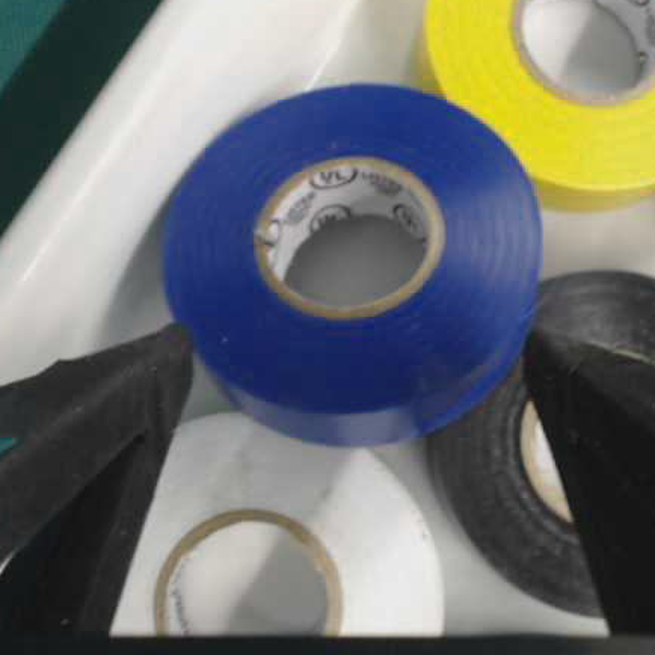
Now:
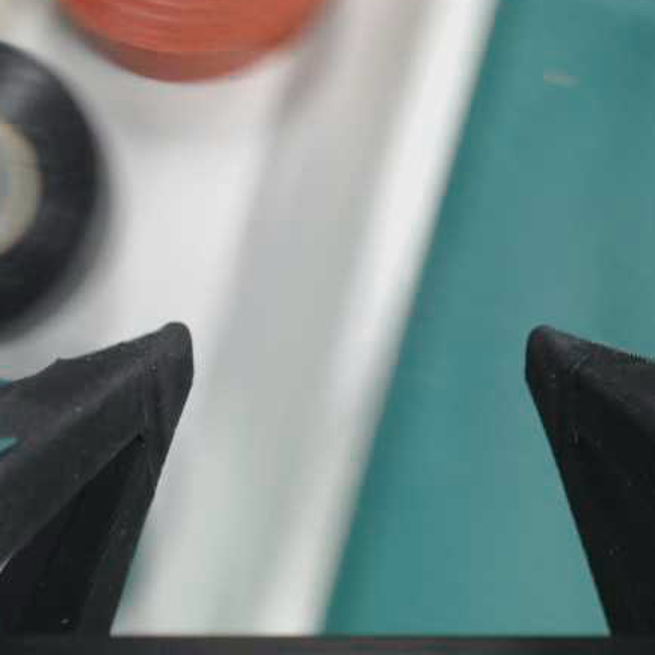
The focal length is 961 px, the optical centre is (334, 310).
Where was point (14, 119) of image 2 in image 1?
out of view
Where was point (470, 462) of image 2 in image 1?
out of view
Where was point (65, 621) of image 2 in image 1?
on the gripper
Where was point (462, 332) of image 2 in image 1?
out of view
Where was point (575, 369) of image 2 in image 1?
on the gripper
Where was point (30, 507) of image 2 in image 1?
on the gripper
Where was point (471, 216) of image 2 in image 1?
out of view
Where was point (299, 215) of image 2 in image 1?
out of view
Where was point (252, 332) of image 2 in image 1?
out of view
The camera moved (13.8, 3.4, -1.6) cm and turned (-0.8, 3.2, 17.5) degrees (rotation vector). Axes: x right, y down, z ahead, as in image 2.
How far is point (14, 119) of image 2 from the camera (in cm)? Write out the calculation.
In image 1: out of view, so can't triangulate
Estimated depth: about 21.5 cm
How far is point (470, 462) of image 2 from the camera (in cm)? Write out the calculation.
In image 1: out of view, so can't triangulate
Estimated depth: about 23.0 cm
